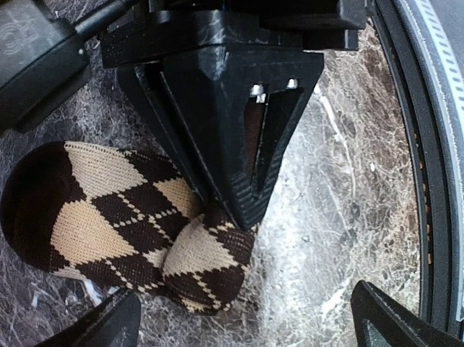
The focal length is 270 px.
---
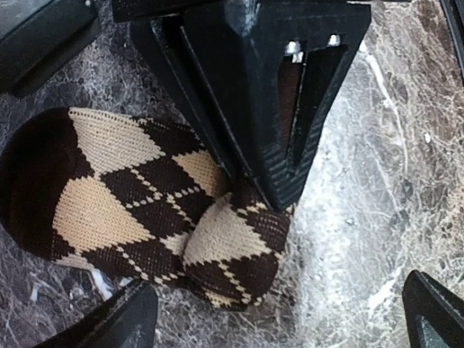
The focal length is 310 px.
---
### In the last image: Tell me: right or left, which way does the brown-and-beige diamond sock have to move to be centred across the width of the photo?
right

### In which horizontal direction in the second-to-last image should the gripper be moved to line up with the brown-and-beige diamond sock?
left

